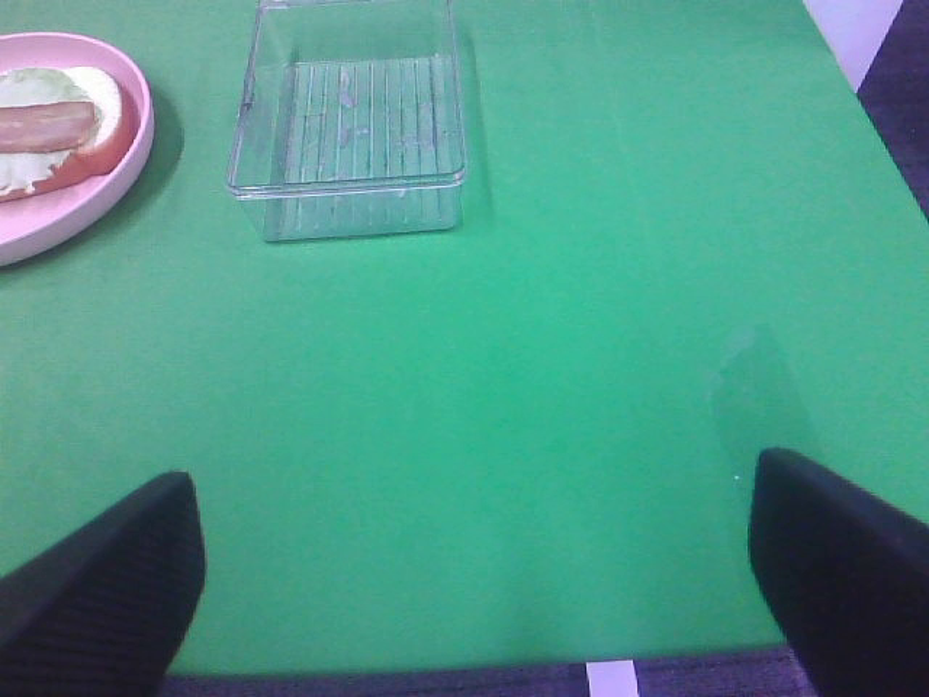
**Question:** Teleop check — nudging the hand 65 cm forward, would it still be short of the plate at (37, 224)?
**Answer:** no

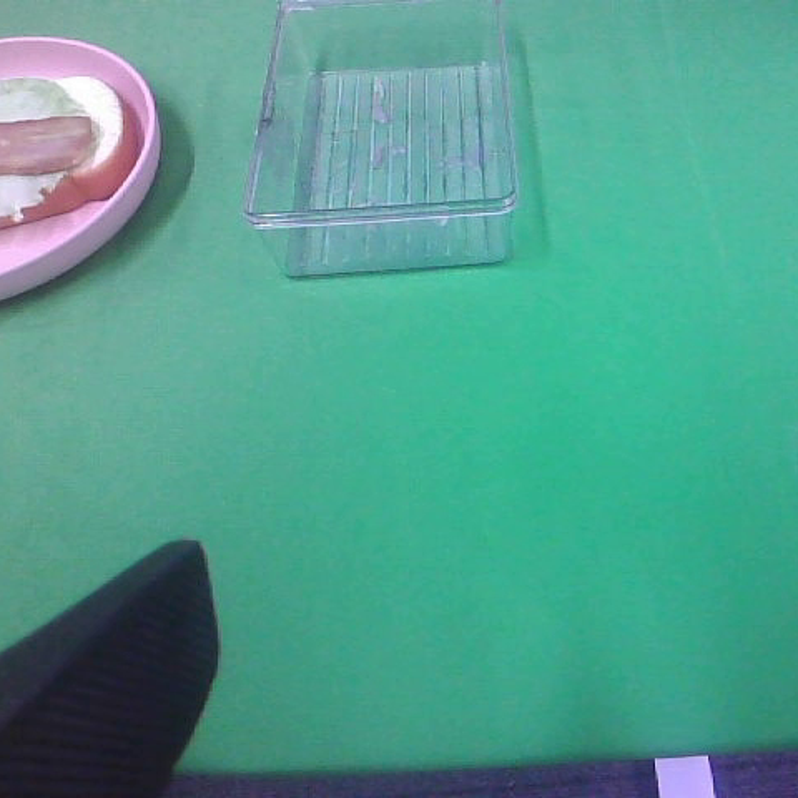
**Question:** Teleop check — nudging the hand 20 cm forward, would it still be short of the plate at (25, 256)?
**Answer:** yes

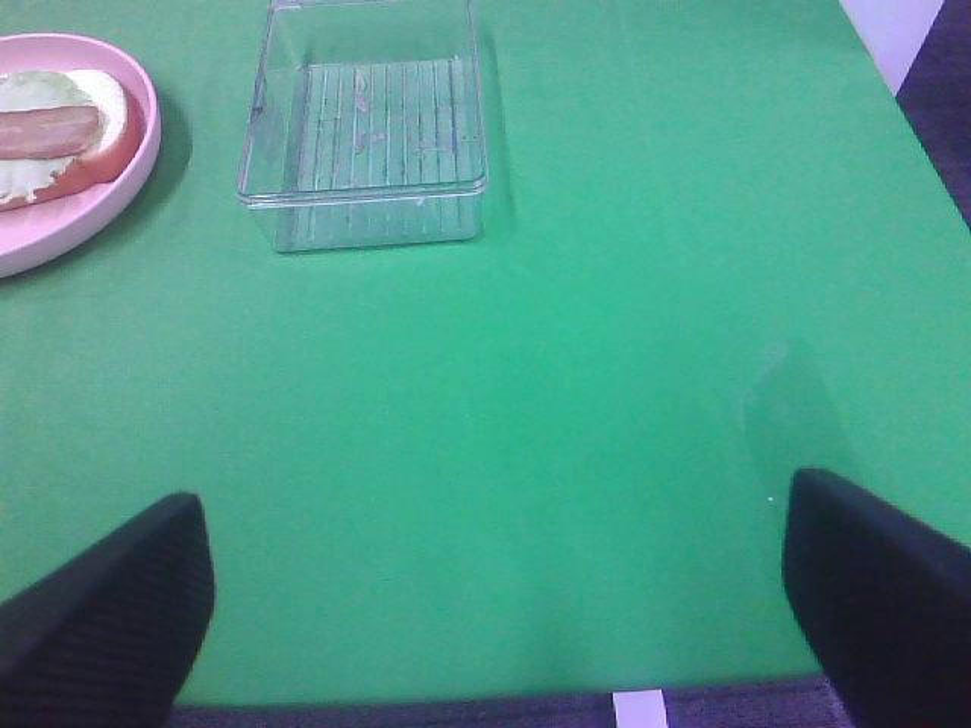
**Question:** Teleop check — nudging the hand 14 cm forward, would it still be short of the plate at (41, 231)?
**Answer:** yes

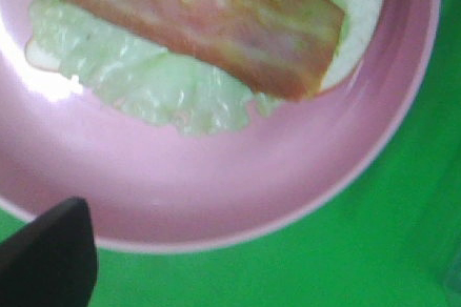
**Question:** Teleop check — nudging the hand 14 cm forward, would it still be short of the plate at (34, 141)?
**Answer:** no

